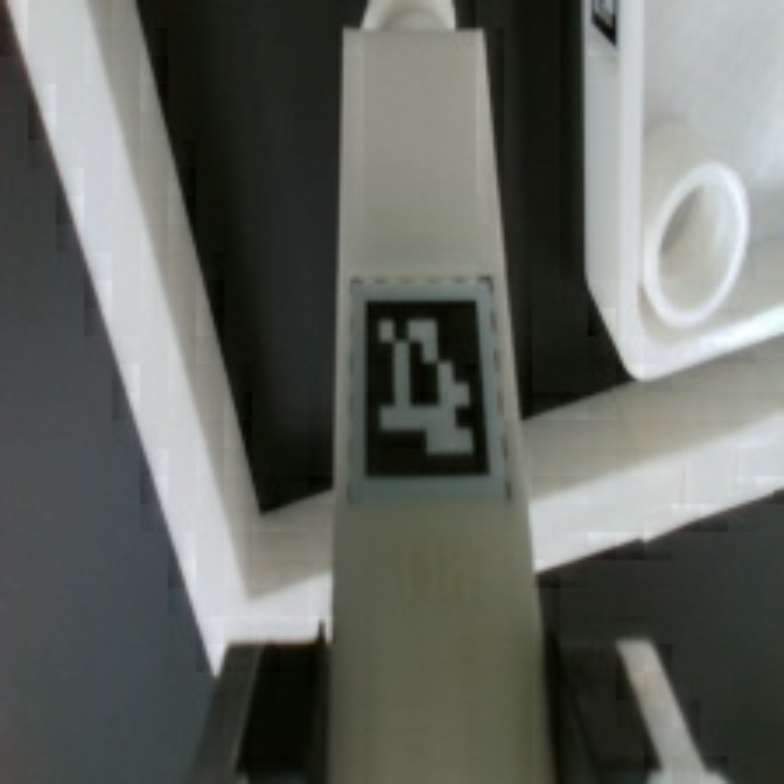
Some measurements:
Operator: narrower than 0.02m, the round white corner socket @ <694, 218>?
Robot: no
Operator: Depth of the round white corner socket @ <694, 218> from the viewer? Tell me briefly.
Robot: Somewhere near 0.199m.
